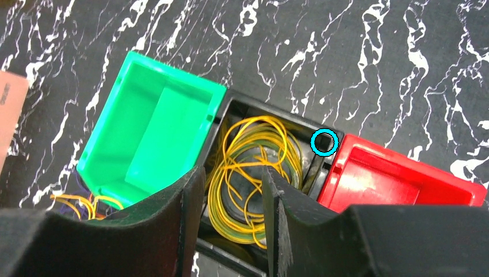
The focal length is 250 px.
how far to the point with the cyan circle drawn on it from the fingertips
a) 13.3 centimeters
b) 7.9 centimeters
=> a)
